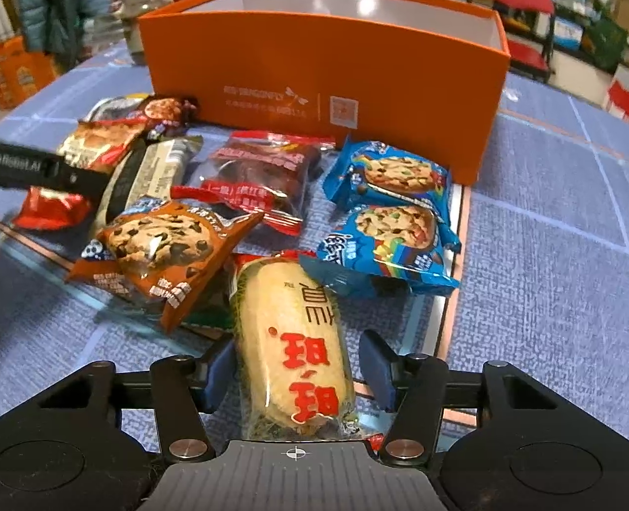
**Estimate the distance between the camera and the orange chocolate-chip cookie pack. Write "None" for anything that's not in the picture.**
Close to 14.4 centimetres.

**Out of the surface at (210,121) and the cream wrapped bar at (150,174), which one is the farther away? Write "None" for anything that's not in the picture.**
The more distant is the surface at (210,121).

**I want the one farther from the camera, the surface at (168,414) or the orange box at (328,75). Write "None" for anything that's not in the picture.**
My answer is the orange box at (328,75).

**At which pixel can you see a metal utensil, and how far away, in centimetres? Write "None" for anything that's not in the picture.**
None

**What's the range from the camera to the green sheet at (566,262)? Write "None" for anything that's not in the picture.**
None

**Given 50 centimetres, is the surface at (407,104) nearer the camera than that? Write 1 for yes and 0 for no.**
1

